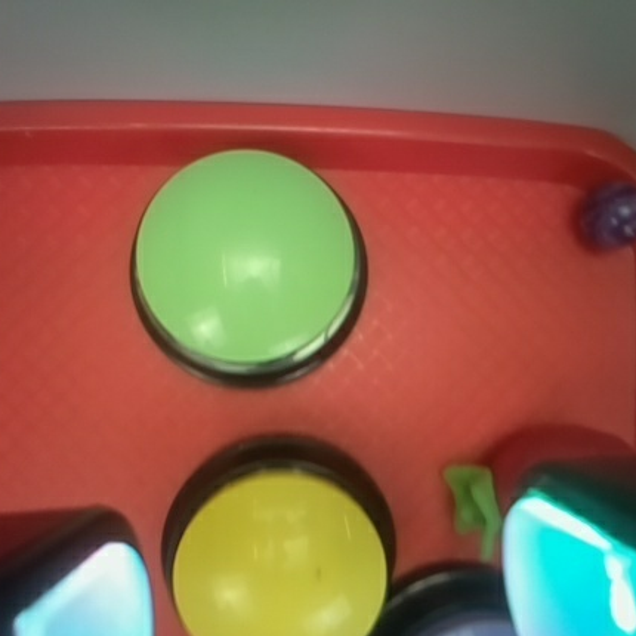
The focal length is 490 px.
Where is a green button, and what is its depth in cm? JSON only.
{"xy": [249, 265], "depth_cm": 15.4}
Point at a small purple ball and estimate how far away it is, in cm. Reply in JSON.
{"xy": [617, 207], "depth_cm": 18.1}
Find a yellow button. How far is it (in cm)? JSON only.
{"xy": [278, 562], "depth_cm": 15.1}
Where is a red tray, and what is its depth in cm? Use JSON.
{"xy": [39, 400], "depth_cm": 18.0}
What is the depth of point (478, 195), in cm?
19.6
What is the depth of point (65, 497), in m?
0.181
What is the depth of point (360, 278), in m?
0.170
